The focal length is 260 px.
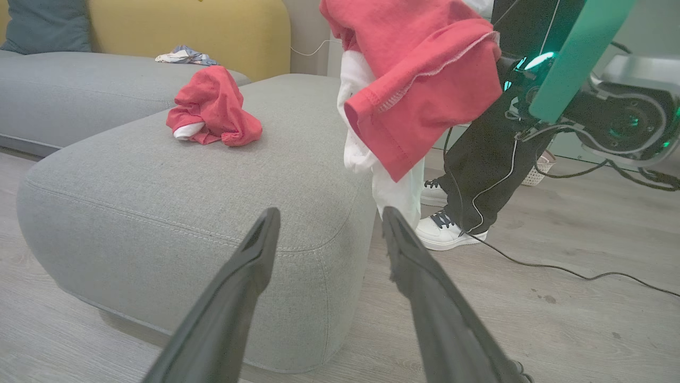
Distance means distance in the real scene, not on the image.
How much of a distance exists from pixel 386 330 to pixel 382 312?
0.045 meters

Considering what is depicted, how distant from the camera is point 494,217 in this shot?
791 mm

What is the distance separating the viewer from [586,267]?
834mm

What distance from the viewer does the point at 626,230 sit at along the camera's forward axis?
105.5cm

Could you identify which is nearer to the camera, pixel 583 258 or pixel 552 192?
pixel 583 258

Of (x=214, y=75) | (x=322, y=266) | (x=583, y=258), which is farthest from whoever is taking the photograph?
(x=583, y=258)

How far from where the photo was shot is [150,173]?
364mm

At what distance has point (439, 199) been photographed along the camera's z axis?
3.385ft

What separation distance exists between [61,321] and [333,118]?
0.726 m

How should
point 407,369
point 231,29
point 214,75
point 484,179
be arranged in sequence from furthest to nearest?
point 231,29, point 484,179, point 407,369, point 214,75

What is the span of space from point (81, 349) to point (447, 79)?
0.749 m

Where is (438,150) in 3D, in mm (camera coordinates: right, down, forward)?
(615, -204, 1600)

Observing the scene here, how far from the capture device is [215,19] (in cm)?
116.3

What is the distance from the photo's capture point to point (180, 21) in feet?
3.902

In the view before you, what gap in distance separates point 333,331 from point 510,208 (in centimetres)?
104.7

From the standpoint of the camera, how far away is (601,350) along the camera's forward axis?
58.9 cm

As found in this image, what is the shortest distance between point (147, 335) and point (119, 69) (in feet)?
3.045

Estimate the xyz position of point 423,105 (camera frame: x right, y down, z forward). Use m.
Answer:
(0.060, -0.055, 0.182)

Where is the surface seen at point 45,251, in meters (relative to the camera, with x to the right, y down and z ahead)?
(-0.448, 0.104, 0.377)

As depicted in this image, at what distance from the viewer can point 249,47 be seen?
3.905 feet

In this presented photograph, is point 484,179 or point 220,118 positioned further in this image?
point 484,179

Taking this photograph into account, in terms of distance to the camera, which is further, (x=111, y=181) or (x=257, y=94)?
(x=257, y=94)

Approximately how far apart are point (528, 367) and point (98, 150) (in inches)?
36.37
